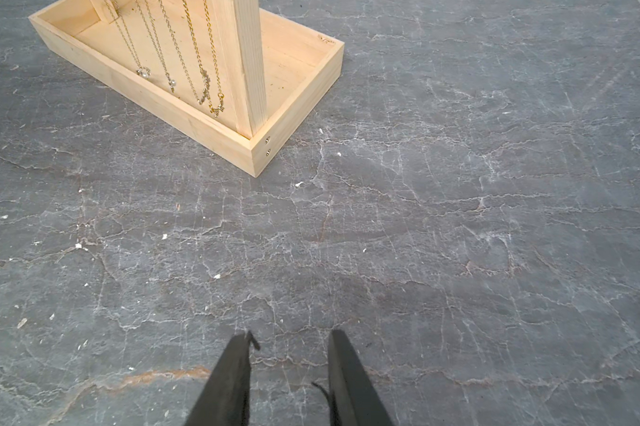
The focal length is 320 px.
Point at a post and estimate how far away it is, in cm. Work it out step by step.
Position in the image: (243, 31)
Edges: (214, 22), (259, 18)
Span in the image = √((259 - 214)² + (22 - 18)²) = 45 px
True span ≈ 2.7 cm
Depth = focal length × true span / span in the image = 320 × 2.7 / 45 = 19.2 cm
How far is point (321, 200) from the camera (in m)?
0.267
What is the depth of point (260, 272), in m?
0.234
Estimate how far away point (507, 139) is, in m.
0.302
